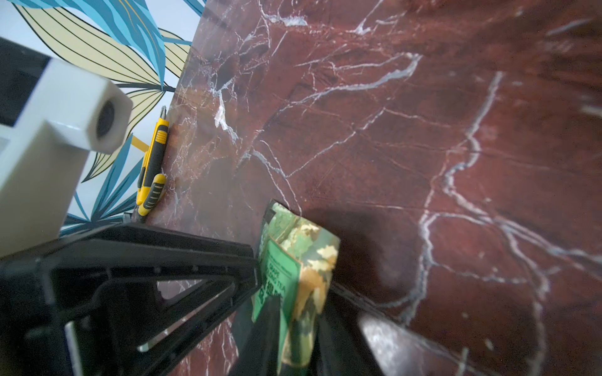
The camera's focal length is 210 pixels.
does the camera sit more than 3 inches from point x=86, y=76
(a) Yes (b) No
a
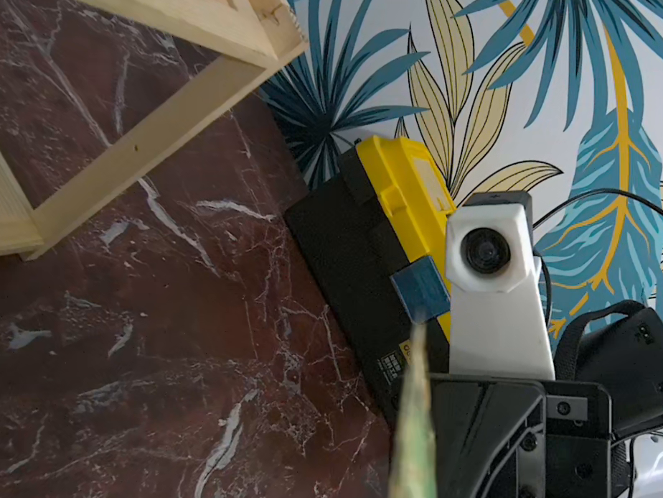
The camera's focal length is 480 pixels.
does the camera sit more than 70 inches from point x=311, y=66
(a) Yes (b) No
b
